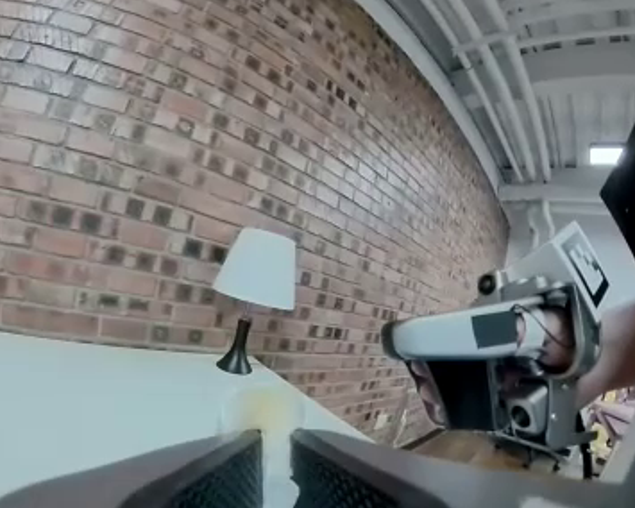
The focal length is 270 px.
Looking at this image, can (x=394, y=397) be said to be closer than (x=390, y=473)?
No

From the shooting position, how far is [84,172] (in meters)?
0.485

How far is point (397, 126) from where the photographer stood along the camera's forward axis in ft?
4.320

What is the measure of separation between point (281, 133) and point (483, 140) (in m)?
2.256

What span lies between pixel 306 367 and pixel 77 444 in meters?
0.842

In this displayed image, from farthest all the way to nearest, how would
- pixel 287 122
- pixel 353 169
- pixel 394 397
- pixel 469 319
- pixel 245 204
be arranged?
pixel 394 397, pixel 353 169, pixel 287 122, pixel 245 204, pixel 469 319

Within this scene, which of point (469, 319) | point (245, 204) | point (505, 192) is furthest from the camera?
point (505, 192)

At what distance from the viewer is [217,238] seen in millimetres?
723

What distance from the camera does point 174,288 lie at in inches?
25.22

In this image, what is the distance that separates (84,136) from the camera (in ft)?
1.573

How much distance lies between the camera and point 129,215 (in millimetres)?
561

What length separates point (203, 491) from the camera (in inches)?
2.18

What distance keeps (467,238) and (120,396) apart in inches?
88.96

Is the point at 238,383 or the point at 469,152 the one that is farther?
the point at 469,152

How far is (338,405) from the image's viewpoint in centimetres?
112.0

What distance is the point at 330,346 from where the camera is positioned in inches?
41.39

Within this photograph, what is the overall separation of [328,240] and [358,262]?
19.8 cm

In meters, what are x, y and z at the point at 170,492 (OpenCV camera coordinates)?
(-0.035, 0.060, 0.046)

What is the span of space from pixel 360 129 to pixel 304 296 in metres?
0.726

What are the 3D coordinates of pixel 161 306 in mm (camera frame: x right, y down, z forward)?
(-401, 131, 617)

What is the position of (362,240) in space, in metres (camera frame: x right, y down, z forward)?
(0.186, -0.056, 1.146)

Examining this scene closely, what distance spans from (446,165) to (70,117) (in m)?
1.875

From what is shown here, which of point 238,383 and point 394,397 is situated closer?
point 238,383
